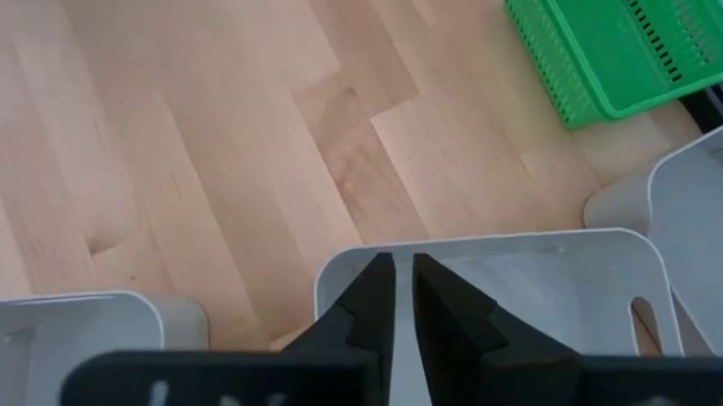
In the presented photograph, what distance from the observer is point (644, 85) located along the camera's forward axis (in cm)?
30.9

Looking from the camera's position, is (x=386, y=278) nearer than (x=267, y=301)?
Yes

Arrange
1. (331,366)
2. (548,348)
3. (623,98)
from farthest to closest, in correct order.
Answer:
(623,98) > (548,348) > (331,366)

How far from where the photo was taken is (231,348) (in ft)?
0.893

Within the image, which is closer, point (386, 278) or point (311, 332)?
point (311, 332)

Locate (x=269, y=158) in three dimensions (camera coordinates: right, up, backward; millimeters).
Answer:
(-70, 34, -297)

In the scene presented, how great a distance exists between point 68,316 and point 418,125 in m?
0.291

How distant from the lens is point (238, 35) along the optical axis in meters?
0.315

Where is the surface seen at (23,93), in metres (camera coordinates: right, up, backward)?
(-0.264, 0.086, -0.302)

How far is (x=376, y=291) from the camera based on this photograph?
78 mm

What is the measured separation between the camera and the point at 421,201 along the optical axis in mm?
294

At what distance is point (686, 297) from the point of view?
283 mm

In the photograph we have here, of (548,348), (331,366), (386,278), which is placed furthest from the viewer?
(386,278)

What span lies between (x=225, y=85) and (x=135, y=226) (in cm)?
12.8

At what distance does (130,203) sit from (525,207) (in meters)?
0.300

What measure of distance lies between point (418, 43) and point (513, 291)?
21.0 cm

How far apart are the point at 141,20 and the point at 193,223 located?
0.574ft

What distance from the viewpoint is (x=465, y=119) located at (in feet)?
1.004

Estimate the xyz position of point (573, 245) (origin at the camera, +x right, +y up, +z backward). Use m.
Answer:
(0.146, -0.029, -0.261)

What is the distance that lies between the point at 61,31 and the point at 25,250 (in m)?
0.176

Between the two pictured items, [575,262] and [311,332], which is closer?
[311,332]

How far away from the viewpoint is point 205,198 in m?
0.291

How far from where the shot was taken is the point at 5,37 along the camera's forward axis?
0.310 meters
